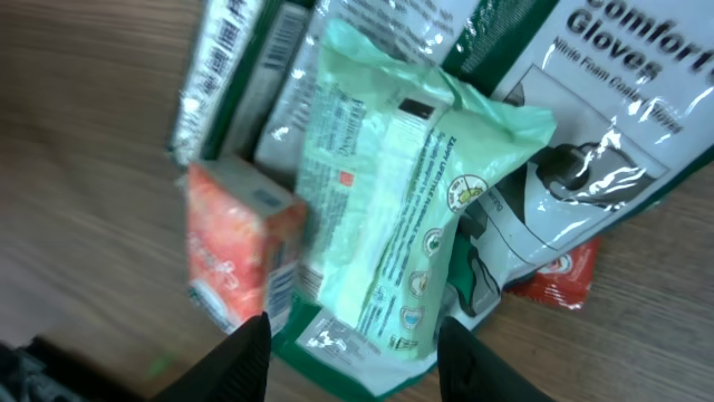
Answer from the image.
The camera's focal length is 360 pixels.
<question>Check: the green package at column 415, row 143 lies to the left of the end effector?</question>
<answer>no</answer>
<question>Find the distance between the green package at column 415, row 143 and the camera.</question>
<answer>roughly 10.8 cm</answer>
<question>by how far is the green package at column 415, row 143 above or below the gripper axis in the wrist cam image</question>
<answer>up by 4.2 cm</answer>
